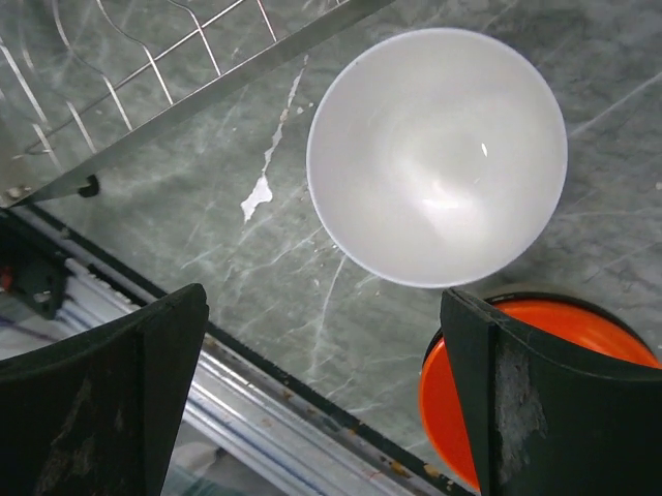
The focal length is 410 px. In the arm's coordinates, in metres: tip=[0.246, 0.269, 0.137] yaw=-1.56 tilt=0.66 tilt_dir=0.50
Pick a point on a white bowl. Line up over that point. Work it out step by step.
White bowl: at (438, 154)
Spot straight below the gripper: (383, 235)
Gap right in the image ≈ 0.021 m
Gap up in the image ≈ 0.041 m
Image right, in the arm's axes = (cos(yaw), sin(yaw)) = (cos(-1.56), sin(-1.56)) = (0.011, -1.000)
Image up, in the arm's axes = (-sin(yaw), cos(yaw)) = (1.000, 0.011)
Move = gap right × image right + gap up × image up = 0.021 × (0.011, -1.000) + 0.041 × (1.000, 0.011) = (0.041, -0.021) m
Target = tip + move = (0.246, 0.269) + (0.041, -0.021) = (0.287, 0.248) m
Distance to move = √(0.041² + (-0.021)²) = 0.046 m
Lined up before moving (within 0.02 m)? 0.046 ≥ 0.02, so no
